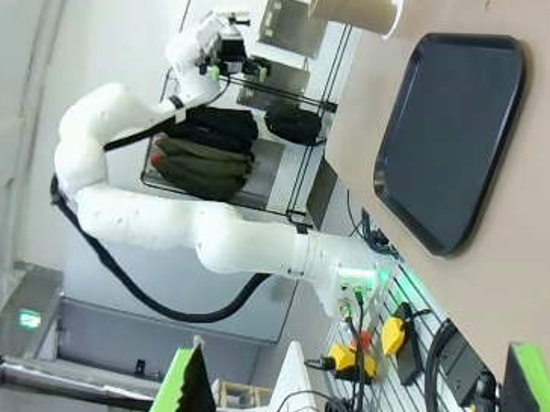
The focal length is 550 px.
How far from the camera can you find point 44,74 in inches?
158.11

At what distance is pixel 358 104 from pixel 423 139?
0.371 metres

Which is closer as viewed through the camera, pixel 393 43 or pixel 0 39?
pixel 393 43

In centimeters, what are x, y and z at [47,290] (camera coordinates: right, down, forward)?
(-207.6, 75.5, 466.3)

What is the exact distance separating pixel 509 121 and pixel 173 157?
3.668 metres

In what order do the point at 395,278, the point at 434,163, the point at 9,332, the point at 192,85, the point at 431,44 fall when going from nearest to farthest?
1. the point at 434,163
2. the point at 431,44
3. the point at 395,278
4. the point at 192,85
5. the point at 9,332

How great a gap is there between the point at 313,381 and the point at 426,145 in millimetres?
783

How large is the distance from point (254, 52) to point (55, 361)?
10.787ft

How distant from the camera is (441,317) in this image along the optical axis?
84.8 cm

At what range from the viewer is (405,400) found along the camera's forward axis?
35.42 inches

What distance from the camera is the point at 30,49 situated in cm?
366.9

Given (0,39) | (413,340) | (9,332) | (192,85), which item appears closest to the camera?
(413,340)

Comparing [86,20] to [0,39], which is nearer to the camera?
[0,39]

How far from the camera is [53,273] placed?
4684 mm

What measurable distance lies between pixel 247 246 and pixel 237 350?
410.5cm

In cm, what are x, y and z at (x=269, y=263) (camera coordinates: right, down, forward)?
(-1.2, 11.5, 109.5)

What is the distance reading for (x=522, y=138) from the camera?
50.7 centimetres

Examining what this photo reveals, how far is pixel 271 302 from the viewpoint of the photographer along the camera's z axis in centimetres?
472.7

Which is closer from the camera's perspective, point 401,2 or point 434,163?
point 434,163

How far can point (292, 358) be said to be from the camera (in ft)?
4.645

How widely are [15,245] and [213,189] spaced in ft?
6.175

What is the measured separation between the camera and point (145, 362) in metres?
5.046

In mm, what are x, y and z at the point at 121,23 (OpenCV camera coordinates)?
(-1225, -1415, 4034)
